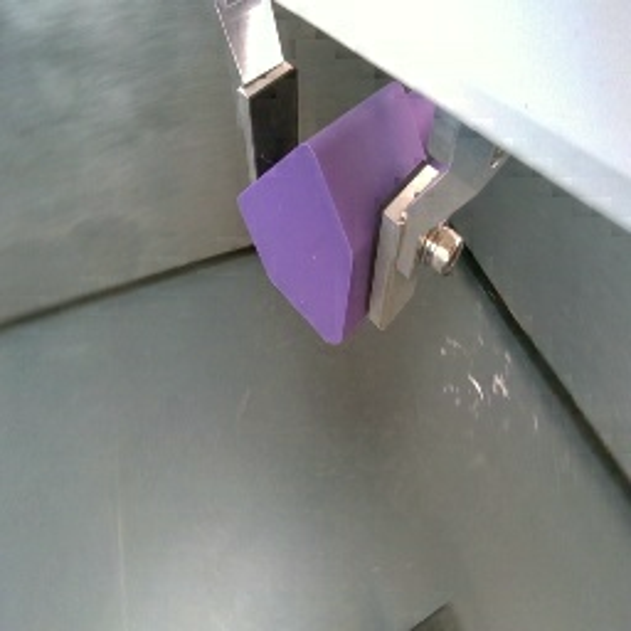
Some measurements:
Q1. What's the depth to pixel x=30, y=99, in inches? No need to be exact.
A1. About 9 inches.

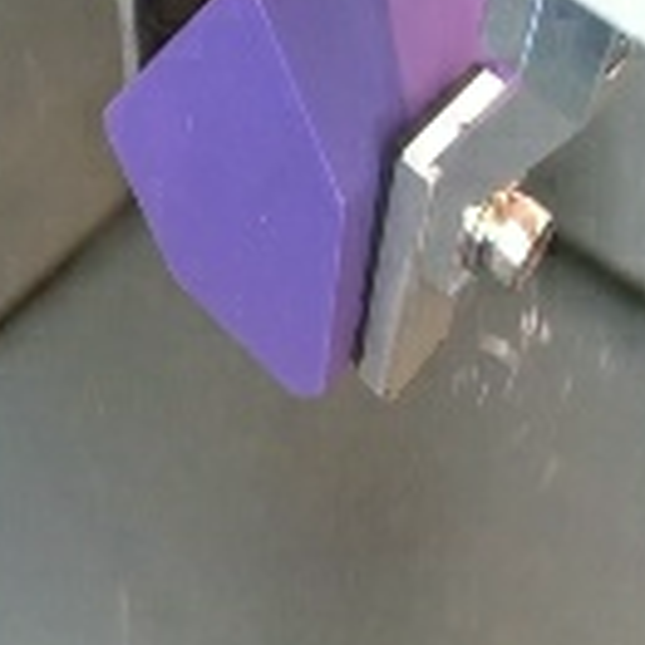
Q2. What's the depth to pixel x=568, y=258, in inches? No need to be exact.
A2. About 11 inches.

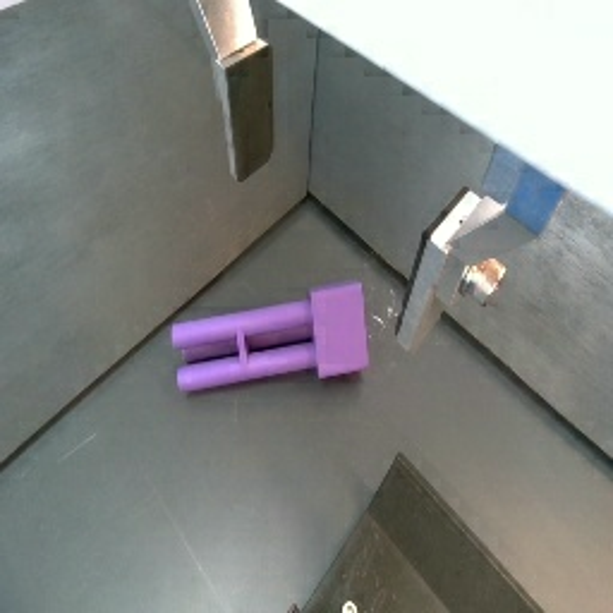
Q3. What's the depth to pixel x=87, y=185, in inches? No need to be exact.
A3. About 12 inches.

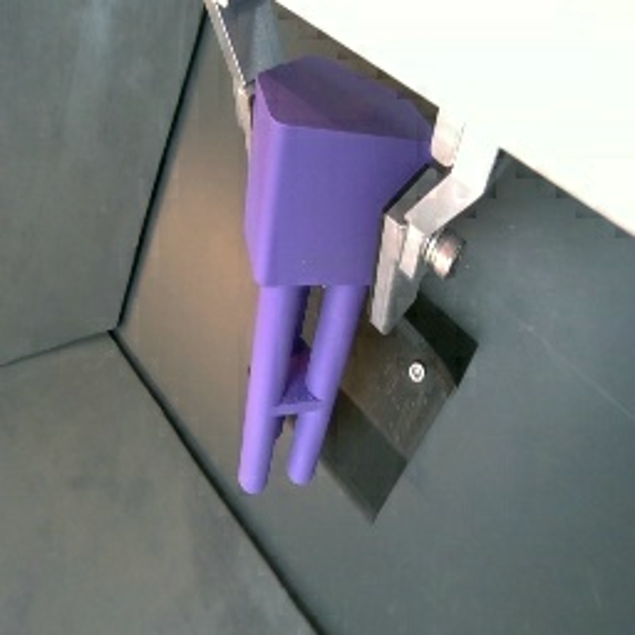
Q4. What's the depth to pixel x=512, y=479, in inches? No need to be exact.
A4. About 10 inches.

